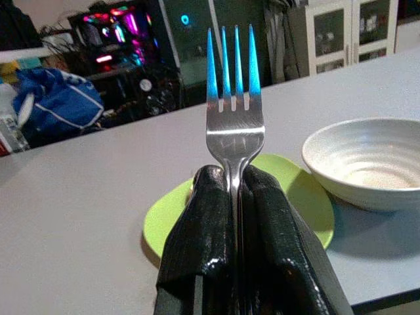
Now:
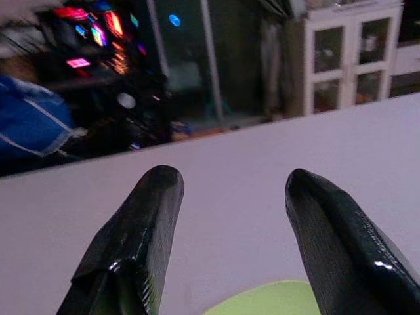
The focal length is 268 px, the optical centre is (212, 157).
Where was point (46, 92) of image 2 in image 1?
[81, 80]
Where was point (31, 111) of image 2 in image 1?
[71, 94]
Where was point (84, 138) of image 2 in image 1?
[112, 116]
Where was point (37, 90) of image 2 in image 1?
[75, 78]
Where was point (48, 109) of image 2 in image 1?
[83, 93]
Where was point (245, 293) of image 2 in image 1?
hidden
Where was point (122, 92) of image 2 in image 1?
[142, 79]
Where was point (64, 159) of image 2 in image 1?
[99, 128]
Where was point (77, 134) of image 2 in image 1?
[107, 113]
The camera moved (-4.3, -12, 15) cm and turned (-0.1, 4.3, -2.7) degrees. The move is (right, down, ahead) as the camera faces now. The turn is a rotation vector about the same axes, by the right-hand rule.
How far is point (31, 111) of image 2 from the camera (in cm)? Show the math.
Same point in image 1: (71, 94)
Lens distortion: small
With the camera's turn undone = (71, 94) rotated by (0.1, -4.3, 2.7) degrees = (47, 83)
Disparity in y = 83 − 111 = -28 px
Pixels from centre = 83 − 157 = -74 px
Depth = (focal length × move down − pixels from centre × move ahead) / disparity = (268 × (-12) − (-74) × 15) / (-28) = (-3216 − (-1110)) / (-28) = -2106 / (-28) = 75.2 cm
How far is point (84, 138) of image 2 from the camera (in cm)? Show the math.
Same point in image 1: (112, 116)
Lens distortion: small
With the camera's turn undone = (112, 116) rotated by (0.1, -4.3, 2.7) degrees = (91, 109)
Disparity in y = 109 − 138 = -29 px
Pixels from centre = 109 − 157 = -48 px
Depth = (focal length × move down − pixels from centre × move ahead) / disparity = (268 × (-12) − (-48) × 15) / (-29) = (-3216 − (-720)) / (-29) = -2496 / (-29) = 86.1 cm
